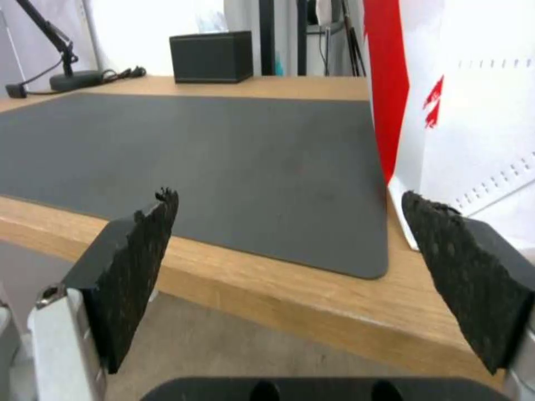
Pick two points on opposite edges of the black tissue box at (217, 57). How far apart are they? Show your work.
True span ~ 22.9 cm
Opposite edges: (172, 61), (252, 55)
Span in the image = sqrt((252 - 172)**2 + (61 - 55)**2) = 80 px
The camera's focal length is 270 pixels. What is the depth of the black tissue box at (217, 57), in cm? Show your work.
Distance = focal length * true span / span in the image = 270 * 22.9 / 80 = 77.3 cm
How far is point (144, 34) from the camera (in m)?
0.929
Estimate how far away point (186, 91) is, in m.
0.667
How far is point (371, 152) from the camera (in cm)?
33.3
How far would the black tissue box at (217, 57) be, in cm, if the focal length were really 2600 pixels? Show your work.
Distance = focal length * true span / span in the image = 2600 * 22.9 / 80 = 744.2 cm
